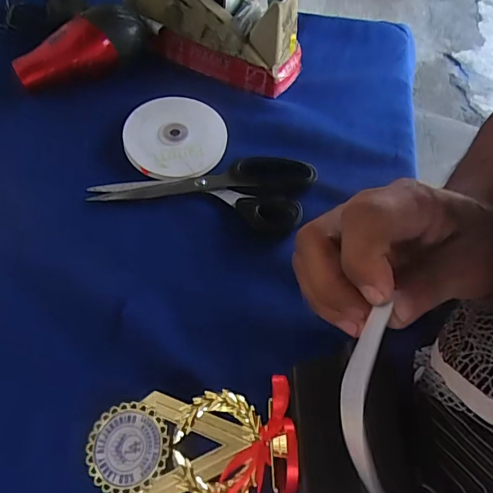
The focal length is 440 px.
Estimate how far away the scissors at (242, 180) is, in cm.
43.5
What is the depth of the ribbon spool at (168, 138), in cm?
46.3
